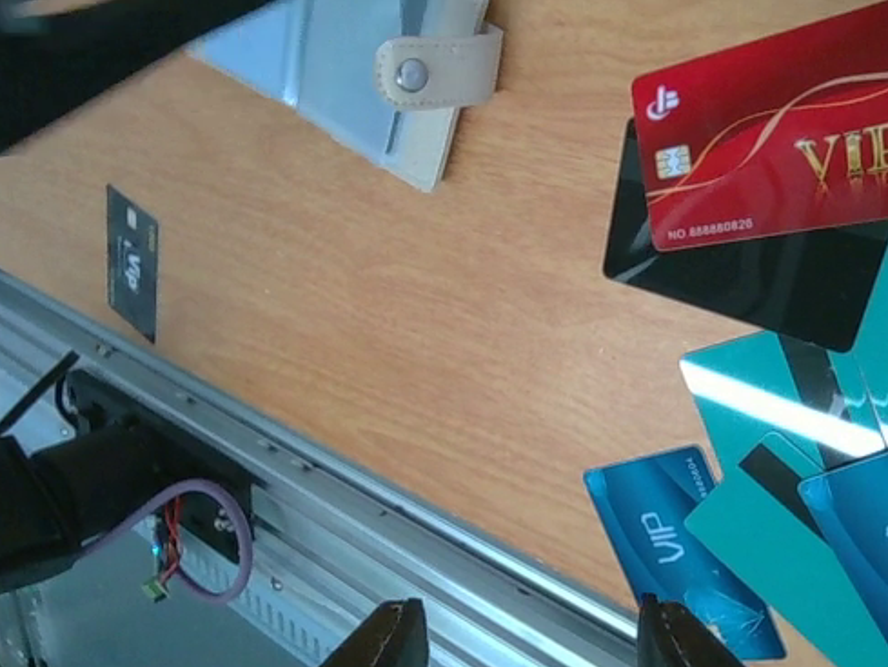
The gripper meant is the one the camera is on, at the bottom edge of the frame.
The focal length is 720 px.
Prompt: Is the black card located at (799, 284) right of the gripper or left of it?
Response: right

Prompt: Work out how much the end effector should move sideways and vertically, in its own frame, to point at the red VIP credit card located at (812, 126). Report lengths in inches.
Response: right 3.0; up 2.0

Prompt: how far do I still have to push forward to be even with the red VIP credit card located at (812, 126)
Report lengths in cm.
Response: 13.7

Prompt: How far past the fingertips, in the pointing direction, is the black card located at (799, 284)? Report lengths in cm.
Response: 13.2

